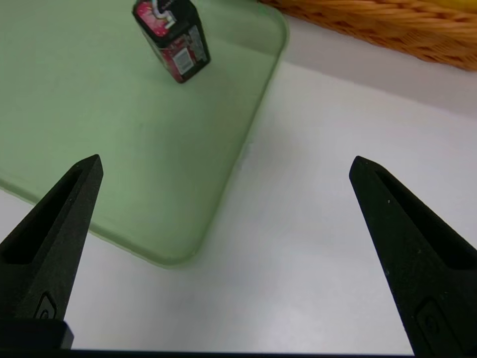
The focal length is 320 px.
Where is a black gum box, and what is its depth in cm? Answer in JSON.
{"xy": [169, 21], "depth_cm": 24.6}
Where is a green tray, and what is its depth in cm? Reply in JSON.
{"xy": [47, 90], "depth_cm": 35.0}
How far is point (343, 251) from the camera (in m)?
0.280
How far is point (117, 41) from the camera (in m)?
0.344
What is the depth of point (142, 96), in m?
0.330
